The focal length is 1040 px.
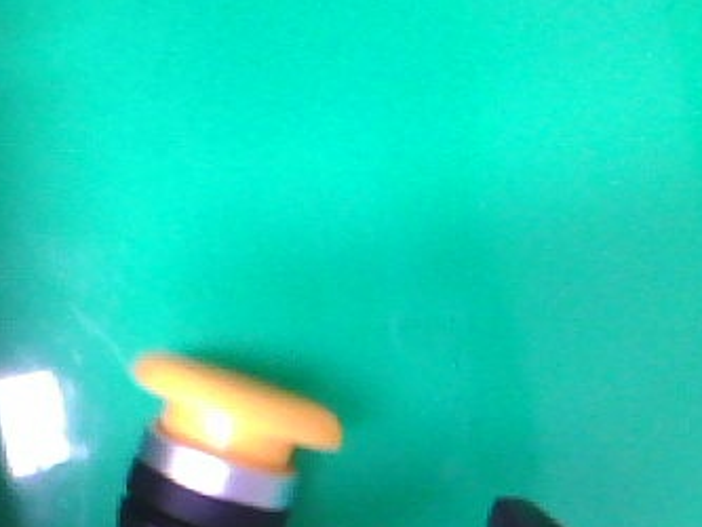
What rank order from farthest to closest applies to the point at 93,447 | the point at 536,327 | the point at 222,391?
the point at 536,327, the point at 93,447, the point at 222,391

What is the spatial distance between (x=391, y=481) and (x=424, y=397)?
1.8 cm

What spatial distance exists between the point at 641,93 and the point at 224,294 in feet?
0.313

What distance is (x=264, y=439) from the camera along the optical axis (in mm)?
178

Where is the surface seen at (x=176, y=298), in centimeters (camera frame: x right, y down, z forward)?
(-3.5, 0.7, 20.3)

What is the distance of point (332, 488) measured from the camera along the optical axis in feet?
0.675

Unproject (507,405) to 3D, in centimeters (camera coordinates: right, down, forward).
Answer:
(3.1, 2.9, 21.5)

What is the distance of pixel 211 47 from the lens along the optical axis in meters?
0.210

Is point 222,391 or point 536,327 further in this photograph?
point 536,327

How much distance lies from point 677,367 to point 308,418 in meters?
0.084

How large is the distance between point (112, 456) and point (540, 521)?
110 mm

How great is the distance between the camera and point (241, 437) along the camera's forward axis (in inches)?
6.97

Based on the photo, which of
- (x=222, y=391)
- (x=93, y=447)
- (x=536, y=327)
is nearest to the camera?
(x=222, y=391)

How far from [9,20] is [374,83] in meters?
0.074

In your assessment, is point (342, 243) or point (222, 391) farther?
point (342, 243)

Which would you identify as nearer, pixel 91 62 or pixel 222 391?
pixel 222 391

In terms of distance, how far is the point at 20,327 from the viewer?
197 millimetres

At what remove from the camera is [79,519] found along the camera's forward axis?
195 millimetres

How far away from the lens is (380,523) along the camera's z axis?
0.679ft

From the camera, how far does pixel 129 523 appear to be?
180 millimetres

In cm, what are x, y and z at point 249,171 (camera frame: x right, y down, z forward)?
(-2.0, -1.8, 20.9)

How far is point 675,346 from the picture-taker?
0.222 meters

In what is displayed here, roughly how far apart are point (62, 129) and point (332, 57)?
0.056 meters
